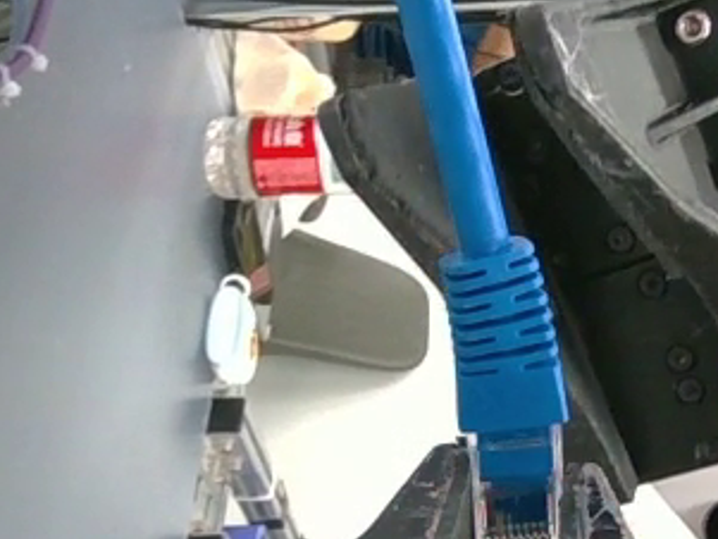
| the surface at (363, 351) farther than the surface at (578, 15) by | 252.3 cm |
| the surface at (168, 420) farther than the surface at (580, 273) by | 51.3 cm |
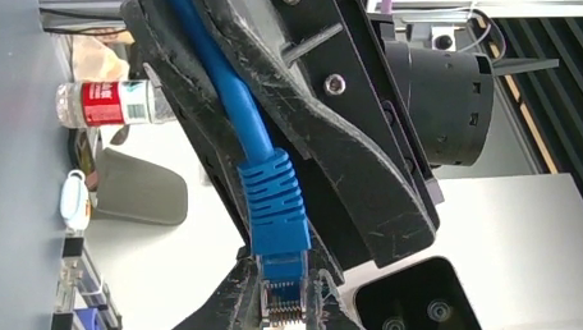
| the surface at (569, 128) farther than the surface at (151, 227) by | 43.3 cm |
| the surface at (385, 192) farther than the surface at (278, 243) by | 3.9 cm |
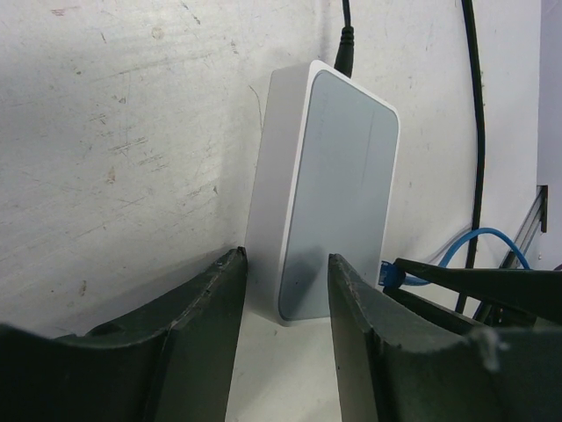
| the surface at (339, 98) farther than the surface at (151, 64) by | 3.0 cm |
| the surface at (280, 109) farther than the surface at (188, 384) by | 7.0 cm |
